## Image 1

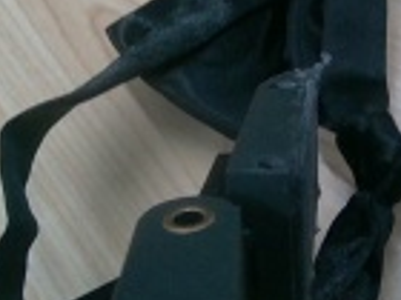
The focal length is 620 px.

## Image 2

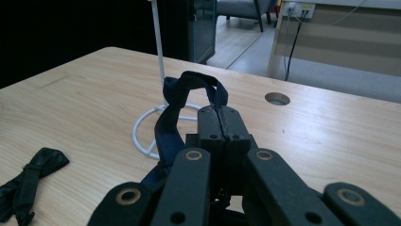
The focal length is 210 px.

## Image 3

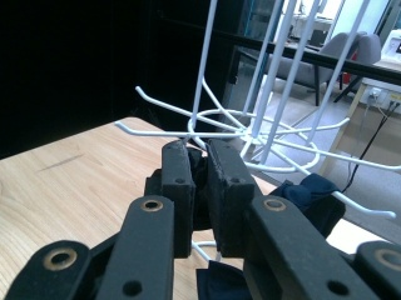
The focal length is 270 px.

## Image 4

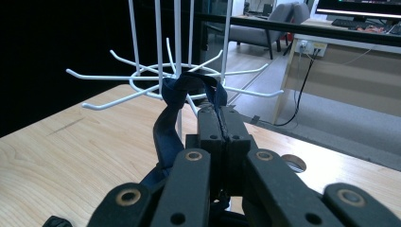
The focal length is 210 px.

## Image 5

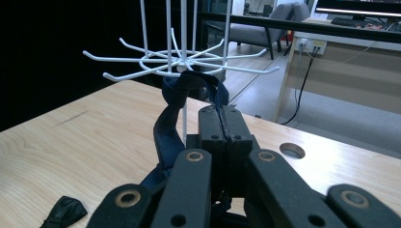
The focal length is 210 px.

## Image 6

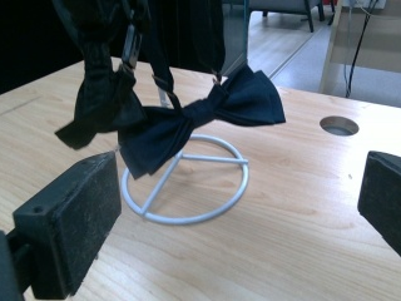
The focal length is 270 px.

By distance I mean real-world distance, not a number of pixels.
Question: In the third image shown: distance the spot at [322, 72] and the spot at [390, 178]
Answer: 146.0 cm

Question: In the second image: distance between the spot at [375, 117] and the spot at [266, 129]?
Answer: 20.7 cm

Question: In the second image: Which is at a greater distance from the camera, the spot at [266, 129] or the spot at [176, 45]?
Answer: the spot at [176, 45]

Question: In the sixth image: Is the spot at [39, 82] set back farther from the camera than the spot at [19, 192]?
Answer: yes

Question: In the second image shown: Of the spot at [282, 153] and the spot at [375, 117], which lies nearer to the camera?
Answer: the spot at [282, 153]

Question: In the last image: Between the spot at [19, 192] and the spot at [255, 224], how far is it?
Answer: 25.0 cm

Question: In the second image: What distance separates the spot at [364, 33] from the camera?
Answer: 118.4 cm

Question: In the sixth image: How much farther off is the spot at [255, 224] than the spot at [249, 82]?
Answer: 4.8 cm

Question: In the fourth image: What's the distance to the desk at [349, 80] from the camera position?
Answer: 125.8 cm

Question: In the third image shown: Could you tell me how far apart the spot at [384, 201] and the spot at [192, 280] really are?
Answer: 179.4 cm

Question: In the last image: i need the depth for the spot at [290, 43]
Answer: 258.4 cm

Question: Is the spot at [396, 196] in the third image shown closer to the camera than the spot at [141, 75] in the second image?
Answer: no

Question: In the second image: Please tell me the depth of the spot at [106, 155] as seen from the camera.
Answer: 29.5 cm

